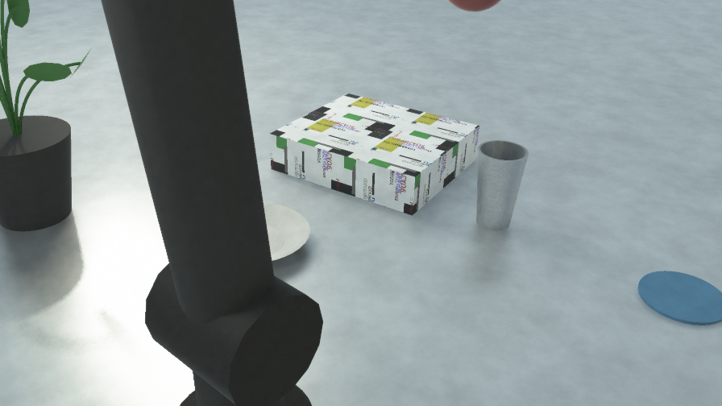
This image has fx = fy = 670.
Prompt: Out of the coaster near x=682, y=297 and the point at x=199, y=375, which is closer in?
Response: point at x=199, y=375

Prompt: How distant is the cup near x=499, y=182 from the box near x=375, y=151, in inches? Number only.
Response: 7.9

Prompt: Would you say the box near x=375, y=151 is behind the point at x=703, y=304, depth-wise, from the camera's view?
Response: Yes.

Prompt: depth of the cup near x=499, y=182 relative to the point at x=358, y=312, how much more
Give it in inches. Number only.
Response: 4.7

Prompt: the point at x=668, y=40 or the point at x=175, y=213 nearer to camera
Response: point at x=175, y=213

